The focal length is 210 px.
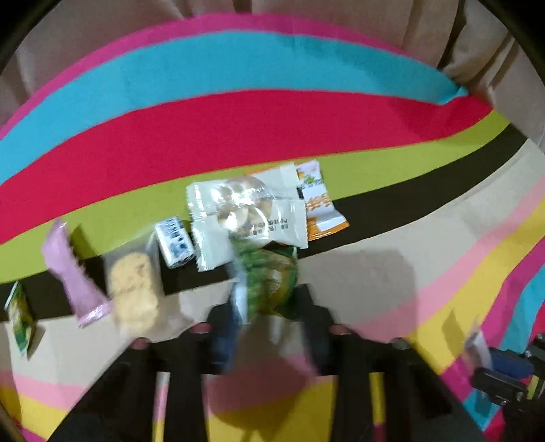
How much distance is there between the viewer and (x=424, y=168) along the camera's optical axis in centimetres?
17.6

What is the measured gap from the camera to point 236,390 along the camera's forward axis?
9.4 centimetres

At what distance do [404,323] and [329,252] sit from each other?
75 millimetres

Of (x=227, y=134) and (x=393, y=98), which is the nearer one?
(x=227, y=134)

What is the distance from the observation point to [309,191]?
151mm

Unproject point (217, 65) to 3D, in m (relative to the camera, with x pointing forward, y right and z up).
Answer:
(0.128, -0.043, 0.139)

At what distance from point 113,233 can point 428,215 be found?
0.279 meters

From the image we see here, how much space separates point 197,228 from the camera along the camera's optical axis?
0.136 meters

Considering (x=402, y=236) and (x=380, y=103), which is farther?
(x=380, y=103)

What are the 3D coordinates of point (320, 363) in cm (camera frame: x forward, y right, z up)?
(6.9, 2.0, -5.1)

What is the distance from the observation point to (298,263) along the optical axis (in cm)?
13.9

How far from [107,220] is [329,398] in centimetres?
19.7

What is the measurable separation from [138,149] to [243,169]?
3.51 inches

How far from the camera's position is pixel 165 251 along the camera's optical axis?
4.83 inches

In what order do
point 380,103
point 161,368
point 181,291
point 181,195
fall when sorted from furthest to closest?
point 380,103, point 181,195, point 181,291, point 161,368

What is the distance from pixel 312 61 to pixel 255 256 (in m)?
0.183

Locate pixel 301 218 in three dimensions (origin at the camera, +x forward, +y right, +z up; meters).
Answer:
(0.139, 0.021, 0.011)

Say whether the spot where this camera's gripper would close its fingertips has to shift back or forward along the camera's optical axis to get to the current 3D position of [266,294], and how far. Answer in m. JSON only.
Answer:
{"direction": "back", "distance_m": 0.025}

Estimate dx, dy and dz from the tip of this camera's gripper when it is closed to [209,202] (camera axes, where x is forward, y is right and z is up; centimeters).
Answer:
(0.9, -4.1, 5.7)

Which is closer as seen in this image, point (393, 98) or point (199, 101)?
point (199, 101)

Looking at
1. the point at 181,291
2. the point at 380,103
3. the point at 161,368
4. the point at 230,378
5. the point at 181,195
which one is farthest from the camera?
the point at 380,103

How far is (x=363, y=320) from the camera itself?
114 millimetres

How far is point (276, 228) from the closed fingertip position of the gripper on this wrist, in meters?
0.038

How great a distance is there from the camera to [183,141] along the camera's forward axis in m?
0.143

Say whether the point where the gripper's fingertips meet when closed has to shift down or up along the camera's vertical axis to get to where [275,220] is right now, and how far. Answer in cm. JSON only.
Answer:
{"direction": "up", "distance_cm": 4.4}

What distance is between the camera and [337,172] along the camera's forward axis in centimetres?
17.6

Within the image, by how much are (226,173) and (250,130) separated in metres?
0.041
